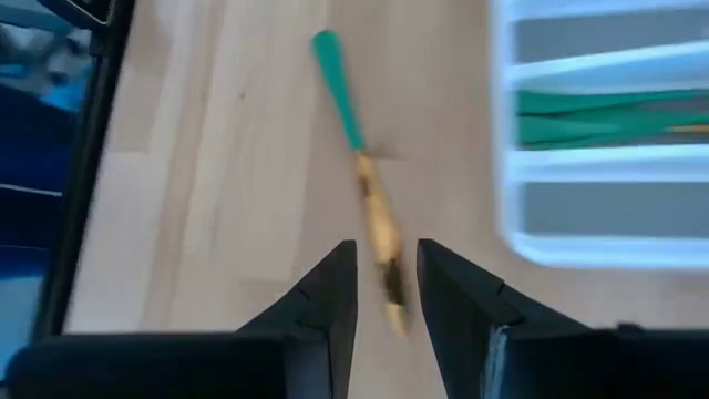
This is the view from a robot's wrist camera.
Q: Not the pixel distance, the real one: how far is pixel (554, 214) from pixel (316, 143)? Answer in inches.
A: 6.8 in
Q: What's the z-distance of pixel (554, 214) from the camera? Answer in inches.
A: 9.2 in
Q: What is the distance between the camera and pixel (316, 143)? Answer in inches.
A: 10.9 in
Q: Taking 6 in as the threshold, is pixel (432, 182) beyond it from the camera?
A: yes
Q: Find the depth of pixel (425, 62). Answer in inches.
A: 10.7 in
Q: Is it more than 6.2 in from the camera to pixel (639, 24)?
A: yes
